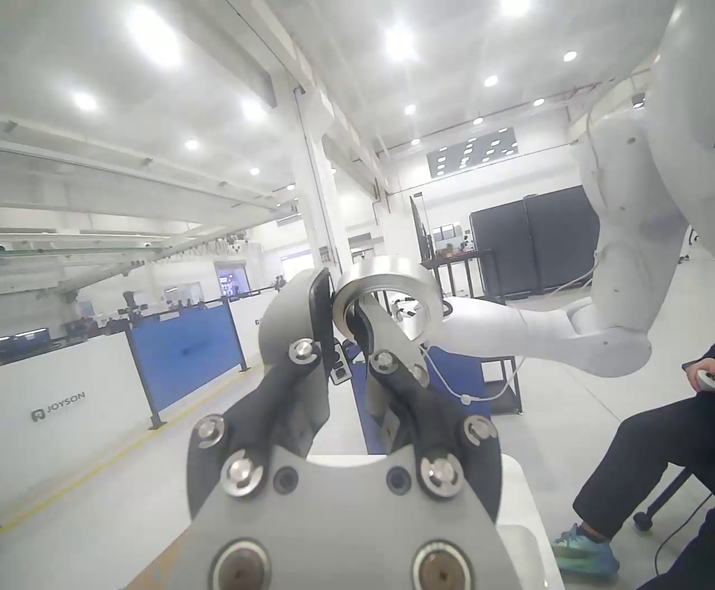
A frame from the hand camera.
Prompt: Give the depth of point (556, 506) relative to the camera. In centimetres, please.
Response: 107 centimeters

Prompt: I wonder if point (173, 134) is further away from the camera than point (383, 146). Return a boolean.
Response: False

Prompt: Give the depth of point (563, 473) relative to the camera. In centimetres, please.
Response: 122 centimeters

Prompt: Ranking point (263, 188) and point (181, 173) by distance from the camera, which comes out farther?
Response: Point (263, 188)

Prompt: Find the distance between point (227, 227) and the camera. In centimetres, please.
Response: 583 centimeters

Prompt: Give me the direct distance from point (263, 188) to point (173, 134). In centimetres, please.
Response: 214 centimeters

